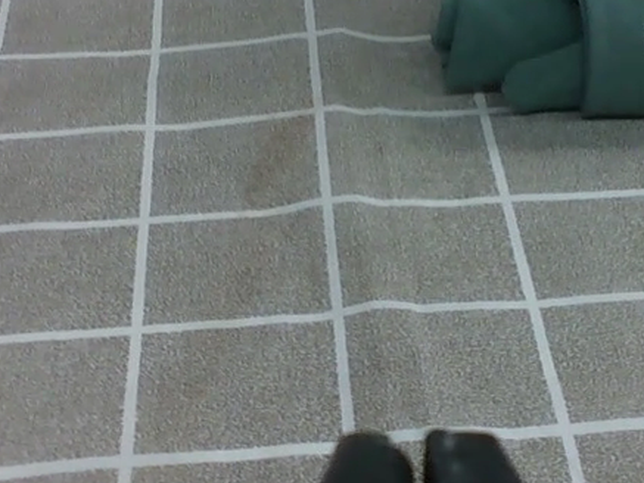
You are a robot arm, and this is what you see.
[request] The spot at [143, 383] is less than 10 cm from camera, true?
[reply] Nope
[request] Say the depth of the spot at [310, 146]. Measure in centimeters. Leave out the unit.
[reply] 36.0
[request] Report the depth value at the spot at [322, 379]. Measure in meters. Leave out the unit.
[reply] 0.301
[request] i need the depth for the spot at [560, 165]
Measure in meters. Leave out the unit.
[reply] 0.353
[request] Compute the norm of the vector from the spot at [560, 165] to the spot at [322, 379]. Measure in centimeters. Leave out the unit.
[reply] 9.7
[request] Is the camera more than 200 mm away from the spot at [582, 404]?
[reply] Yep
